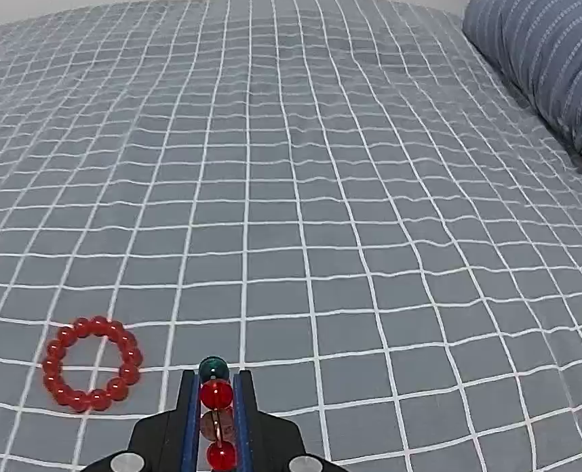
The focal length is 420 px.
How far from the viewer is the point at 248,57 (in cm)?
69.1

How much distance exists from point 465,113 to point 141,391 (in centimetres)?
61.2

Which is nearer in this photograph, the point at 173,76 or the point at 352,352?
the point at 352,352

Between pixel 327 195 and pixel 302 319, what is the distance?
6.54 inches

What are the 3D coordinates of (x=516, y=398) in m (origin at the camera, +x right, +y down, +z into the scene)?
(0.163, 0.106, 0.247)

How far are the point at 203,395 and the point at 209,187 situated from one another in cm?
32.2

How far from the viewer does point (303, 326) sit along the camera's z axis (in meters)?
0.287

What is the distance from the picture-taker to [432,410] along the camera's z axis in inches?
9.50

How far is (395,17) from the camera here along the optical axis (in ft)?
2.760

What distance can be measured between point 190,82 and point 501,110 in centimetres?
52.8

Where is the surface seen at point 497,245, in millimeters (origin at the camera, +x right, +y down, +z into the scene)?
(206, 4, 380)

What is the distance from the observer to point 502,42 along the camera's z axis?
2.256 feet

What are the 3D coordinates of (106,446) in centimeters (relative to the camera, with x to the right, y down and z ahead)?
(-10.4, 12.2, 20.2)

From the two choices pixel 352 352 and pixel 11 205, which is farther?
pixel 11 205

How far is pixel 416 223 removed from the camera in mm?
394

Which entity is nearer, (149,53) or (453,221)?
(453,221)

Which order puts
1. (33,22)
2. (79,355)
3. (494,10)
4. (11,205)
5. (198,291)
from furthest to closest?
(33,22) > (494,10) > (11,205) > (198,291) > (79,355)

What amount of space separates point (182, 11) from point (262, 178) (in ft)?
2.052

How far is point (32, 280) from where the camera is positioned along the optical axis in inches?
11.71

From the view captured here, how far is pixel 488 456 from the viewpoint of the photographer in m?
0.217

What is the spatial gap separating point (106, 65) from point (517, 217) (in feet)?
2.289

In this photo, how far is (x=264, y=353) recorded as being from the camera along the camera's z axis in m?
0.268

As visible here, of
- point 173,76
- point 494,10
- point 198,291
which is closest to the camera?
point 198,291
